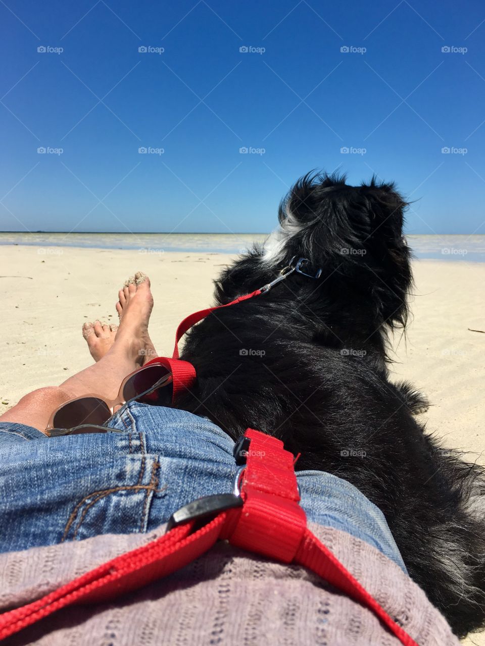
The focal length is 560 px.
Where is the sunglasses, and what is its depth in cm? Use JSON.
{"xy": [103, 408], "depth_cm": 59.0}
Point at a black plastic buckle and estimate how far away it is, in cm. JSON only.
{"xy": [203, 508], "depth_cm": 29.1}
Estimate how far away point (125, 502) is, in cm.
30.1
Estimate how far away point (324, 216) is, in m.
0.683
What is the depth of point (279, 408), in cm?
45.2
